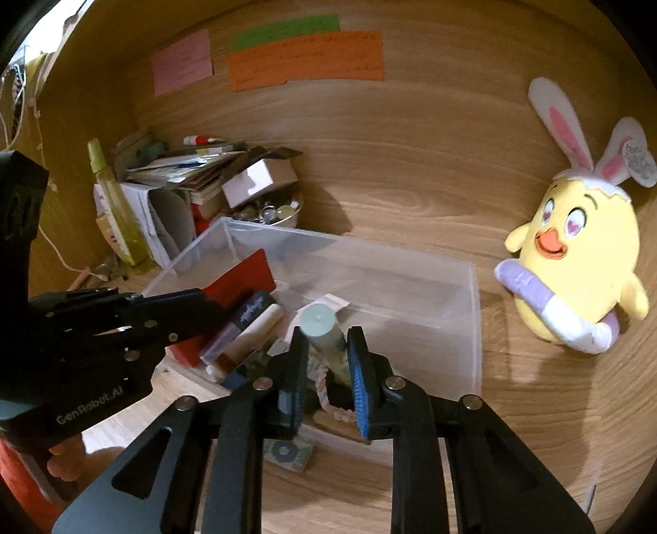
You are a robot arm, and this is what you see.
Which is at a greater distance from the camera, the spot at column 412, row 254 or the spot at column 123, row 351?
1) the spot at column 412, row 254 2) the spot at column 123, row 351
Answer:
1
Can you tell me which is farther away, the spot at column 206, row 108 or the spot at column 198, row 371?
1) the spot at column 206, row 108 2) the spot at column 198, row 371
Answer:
1
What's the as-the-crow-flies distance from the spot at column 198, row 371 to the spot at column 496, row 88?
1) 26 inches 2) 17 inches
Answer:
2
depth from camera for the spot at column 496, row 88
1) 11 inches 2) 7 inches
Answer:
2
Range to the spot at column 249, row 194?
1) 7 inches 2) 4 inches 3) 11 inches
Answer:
3
